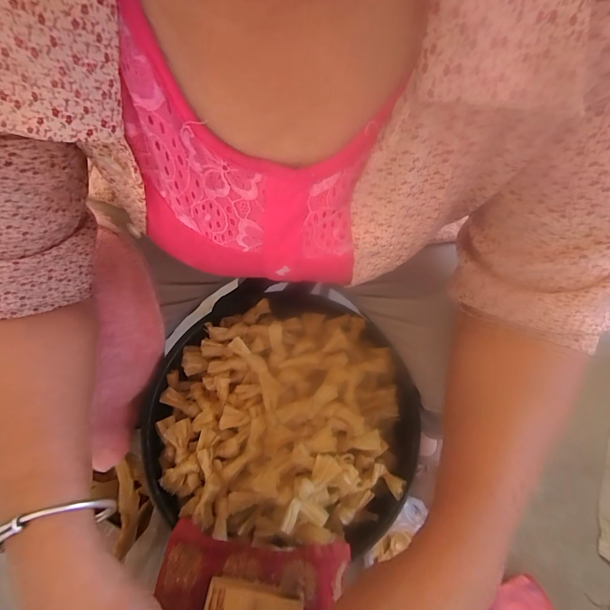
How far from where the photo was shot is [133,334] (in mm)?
340

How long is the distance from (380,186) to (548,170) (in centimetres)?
8.5

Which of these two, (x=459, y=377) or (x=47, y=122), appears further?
(x=459, y=377)

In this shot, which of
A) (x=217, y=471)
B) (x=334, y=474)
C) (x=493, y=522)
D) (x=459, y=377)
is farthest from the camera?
(x=217, y=471)

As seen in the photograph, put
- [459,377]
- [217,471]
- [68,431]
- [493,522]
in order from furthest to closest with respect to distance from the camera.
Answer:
[217,471] → [459,377] → [68,431] → [493,522]

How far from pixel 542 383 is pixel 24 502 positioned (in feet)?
1.08

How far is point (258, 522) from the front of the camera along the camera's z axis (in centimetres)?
35.3

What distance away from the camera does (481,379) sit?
253 millimetres

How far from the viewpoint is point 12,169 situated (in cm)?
17.8

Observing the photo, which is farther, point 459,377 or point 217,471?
point 217,471

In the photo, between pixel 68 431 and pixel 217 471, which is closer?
pixel 68 431

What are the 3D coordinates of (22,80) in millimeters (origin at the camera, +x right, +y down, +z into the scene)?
(-112, -89, 135)

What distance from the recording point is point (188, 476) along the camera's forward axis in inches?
14.41

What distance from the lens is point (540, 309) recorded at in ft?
0.74

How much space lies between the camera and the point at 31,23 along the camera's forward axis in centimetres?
12.2

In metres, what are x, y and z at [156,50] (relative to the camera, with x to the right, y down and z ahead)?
(-0.064, -0.109, 0.146)

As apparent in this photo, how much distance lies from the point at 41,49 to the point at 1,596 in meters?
0.47

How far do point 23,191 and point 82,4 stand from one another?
4.46 inches

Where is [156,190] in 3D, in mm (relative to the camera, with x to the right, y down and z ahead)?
(-88, -68, 202)

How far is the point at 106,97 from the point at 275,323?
271 mm

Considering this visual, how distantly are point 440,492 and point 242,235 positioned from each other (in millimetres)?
218

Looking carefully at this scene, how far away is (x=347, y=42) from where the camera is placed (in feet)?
0.47

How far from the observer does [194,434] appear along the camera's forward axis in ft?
1.30
